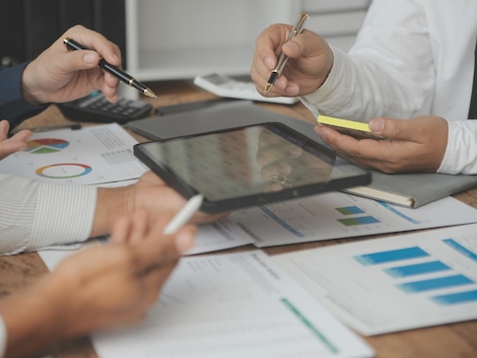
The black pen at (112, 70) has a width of 0.01 meters.
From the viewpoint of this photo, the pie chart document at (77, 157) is 1.46 meters away.
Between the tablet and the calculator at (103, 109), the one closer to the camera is the tablet.
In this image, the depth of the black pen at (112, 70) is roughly 1.46 meters.
